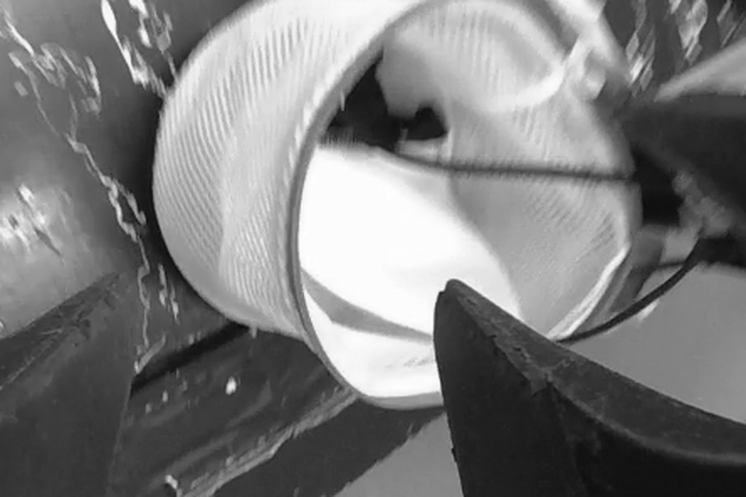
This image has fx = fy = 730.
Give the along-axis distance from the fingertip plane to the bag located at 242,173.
9 centimeters.
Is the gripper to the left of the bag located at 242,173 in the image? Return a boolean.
False
